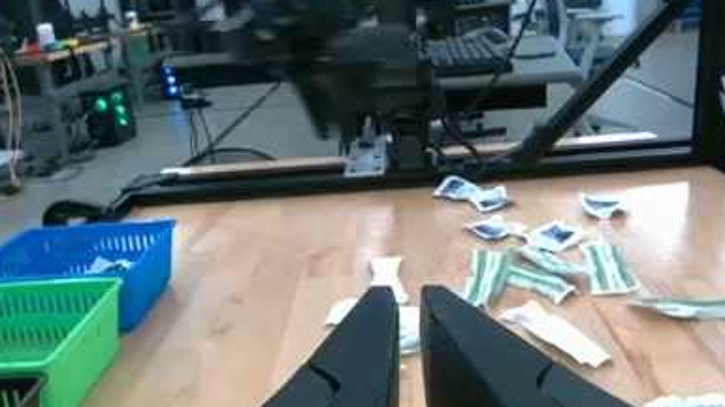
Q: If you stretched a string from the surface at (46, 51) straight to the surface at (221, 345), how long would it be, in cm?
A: 359.4 cm
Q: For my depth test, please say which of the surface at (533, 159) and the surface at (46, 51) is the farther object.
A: The surface at (46, 51)
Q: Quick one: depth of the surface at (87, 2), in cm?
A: 398.1 cm
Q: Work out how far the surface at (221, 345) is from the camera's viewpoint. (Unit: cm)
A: 45.4 cm
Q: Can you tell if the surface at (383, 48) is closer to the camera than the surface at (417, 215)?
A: Yep
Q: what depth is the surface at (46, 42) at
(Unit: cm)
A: 347.7 cm
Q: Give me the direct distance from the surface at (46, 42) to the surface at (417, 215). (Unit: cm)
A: 352.0 cm
